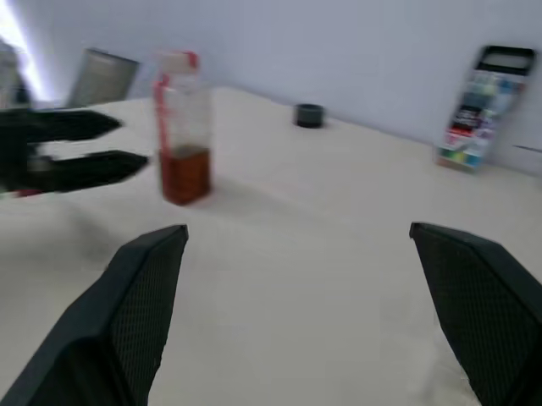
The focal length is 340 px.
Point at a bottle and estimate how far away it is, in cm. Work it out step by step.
Location: (181, 96)
Edge pixels: (179, 52), (189, 202)
Apparent span = √((189 − 179)² + (202 − 52)²) = 150 px
Real span ≈ 17.0 cm
Distance = focal length × real span ÷ apparent span = 340 × 17.0 ÷ 150 = 38.5 cm
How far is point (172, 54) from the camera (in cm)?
33.7
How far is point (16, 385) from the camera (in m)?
0.053
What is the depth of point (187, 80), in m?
0.355
